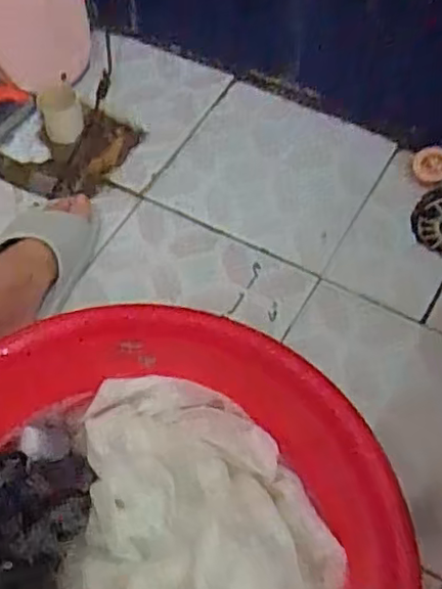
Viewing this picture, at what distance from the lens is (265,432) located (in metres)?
0.569

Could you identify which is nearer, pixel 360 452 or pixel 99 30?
pixel 360 452

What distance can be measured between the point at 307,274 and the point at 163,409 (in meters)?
0.264

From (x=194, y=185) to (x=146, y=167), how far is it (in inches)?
2.65

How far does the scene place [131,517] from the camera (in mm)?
533

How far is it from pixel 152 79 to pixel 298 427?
58.6 centimetres

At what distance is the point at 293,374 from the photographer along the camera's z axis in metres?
0.544

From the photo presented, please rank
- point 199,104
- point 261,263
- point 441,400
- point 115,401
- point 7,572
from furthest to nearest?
point 199,104
point 261,263
point 441,400
point 115,401
point 7,572

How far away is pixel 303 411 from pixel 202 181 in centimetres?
39.1

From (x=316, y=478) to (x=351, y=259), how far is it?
320mm

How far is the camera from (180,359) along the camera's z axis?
0.581 metres

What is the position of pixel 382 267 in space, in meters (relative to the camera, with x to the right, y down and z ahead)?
(0.187, -0.030, 0.773)

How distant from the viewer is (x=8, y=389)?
57.1cm

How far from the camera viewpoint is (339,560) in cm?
51.6

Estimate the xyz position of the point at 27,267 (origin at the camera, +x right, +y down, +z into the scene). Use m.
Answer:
(-0.198, -0.027, 0.665)

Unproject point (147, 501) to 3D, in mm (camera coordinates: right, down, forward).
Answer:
(-62, 175, 535)

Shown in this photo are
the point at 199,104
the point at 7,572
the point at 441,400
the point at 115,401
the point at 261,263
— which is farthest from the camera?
the point at 199,104

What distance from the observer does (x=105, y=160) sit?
0.837 metres

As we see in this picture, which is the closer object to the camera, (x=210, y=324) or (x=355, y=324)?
(x=210, y=324)

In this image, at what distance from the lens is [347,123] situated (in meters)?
0.888

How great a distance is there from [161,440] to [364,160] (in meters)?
0.479

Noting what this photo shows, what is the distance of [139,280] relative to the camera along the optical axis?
0.753m

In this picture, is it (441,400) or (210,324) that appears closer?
(210,324)
